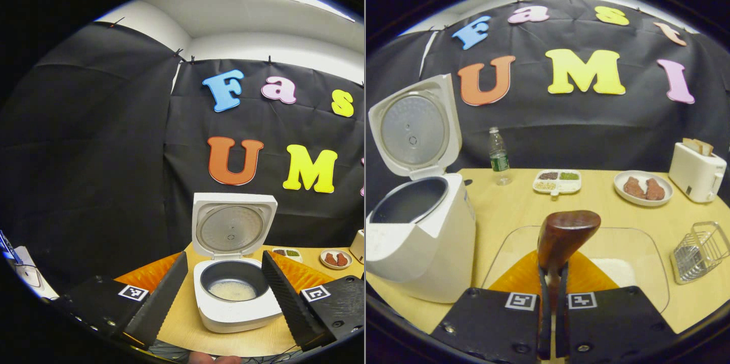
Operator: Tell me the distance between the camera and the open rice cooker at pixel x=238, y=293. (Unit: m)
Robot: 0.363
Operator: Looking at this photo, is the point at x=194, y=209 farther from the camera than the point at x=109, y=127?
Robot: no
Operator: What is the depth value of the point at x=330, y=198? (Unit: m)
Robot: 0.626
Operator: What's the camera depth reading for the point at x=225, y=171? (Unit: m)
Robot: 0.867
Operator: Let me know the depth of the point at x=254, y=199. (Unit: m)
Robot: 0.368
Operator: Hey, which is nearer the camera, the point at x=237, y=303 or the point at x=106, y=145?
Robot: point at x=237, y=303
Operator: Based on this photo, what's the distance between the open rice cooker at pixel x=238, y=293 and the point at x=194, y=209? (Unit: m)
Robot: 0.335
